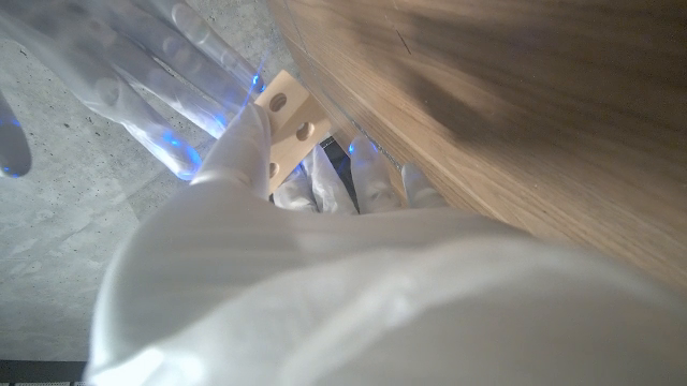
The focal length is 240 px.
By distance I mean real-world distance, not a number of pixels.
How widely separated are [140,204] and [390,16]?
94.9 centimetres

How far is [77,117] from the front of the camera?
23.60 inches

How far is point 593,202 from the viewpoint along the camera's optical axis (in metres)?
0.12

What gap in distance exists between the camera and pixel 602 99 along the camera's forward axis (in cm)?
9.7

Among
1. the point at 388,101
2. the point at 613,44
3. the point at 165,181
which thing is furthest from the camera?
the point at 165,181

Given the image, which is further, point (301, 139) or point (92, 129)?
point (92, 129)

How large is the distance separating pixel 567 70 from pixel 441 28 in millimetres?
77

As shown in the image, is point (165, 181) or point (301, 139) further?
point (165, 181)

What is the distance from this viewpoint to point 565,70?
104mm

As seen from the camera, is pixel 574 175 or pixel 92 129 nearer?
pixel 574 175

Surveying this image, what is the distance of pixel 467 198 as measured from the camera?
23.9 cm

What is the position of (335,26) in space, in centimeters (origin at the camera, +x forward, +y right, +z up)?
(30.2, -0.4, 20.1)

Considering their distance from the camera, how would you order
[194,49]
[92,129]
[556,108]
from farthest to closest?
[92,129], [194,49], [556,108]

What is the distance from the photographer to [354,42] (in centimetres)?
27.7

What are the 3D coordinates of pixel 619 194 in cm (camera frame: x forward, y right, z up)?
(11.1, 13.1, 0.2)

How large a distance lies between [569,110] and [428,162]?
162 millimetres

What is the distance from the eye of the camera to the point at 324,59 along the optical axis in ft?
1.40

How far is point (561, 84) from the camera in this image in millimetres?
108

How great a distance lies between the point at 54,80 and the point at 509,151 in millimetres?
882

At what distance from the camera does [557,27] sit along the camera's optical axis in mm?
98

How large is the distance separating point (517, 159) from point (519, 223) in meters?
0.06

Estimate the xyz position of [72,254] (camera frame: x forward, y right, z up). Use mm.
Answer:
(806, -897, -172)

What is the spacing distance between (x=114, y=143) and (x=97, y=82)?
2.345ft
